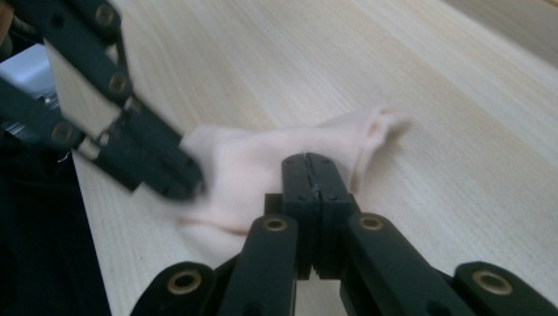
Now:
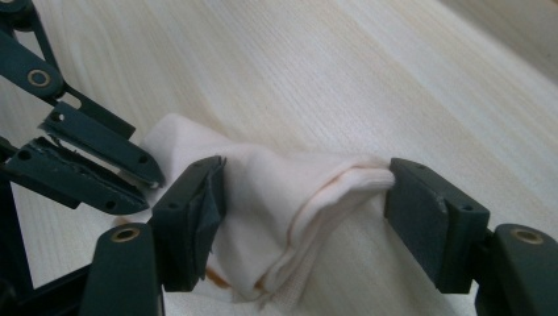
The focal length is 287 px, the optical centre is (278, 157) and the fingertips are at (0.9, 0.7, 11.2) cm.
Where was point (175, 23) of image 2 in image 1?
[224, 34]
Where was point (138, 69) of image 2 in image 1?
[192, 73]
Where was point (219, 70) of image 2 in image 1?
[265, 73]
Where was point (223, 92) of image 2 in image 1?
[270, 91]
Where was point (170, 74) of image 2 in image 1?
[221, 77]
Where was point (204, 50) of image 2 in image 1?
[252, 57]
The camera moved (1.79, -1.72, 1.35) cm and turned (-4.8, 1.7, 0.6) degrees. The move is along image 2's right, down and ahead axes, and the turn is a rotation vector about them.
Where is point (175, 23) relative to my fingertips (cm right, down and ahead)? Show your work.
In image 1: (224, 34)
Lens distortion: small
Without the rotation = (224, 34) rotated by (4.8, -1.7, -0.6) degrees = (211, 4)
Parallax in x = 211 − 175 = 36 px
Pixels from centre = 211 − 278 = -67 px
Depth = (focal length × move right − pixels from centre × move ahead) / parallax = (287 × 1.79 − (-67) × 1.35) / 36 = (513.73 − (-90.45)) / 36 = 604.18 / 36 = 16.8 cm
Right of the camera ≈ -6.1 cm
Down from the camera ≈ -8.0 cm
From the fingertips = (right, down, depth) − fingertips = (-6.1, -8.0, 16.8) − (0.9, 0.7, 11.2) = (-7.0, -8.7, 5.6) cm
Would the fingertips close on that exact spot? no
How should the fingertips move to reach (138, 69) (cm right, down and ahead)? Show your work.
In image 1: (192, 73)
Lens distortion: small
Without the rotation = (192, 73) rotated by (4.8, -1.7, -0.6) degrees = (179, 46)
Parallax in x = 179 − 138 = 41 px
Pixels from centre = 179 − 278 = -99 px
Depth = (focal length × move right − pixels from centre × move ahead) / parallax = (287 × 1.79 − (-99) × 1.35) / 41 = (513.73 − (-133.65)) / 41 = 647.38 / 41 = 15.8 cm
Right of the camera = (x − centre x) × depth / focal length = (138 − 278) × 15.8 / 287 = -7.7 cm
Down from the camera = (y − centre y) × depth / focal length = (69 − 157) × 15.8 / 287 = -4.8 cm
From the fingertips = (right, down, depth) − fingertips = (-7.7, -4.8, 15.8) − (0.9, 0.7, 11.2) = (-8.6, -5.5, 4.6) cm
Would the fingertips close on that exact spot? no
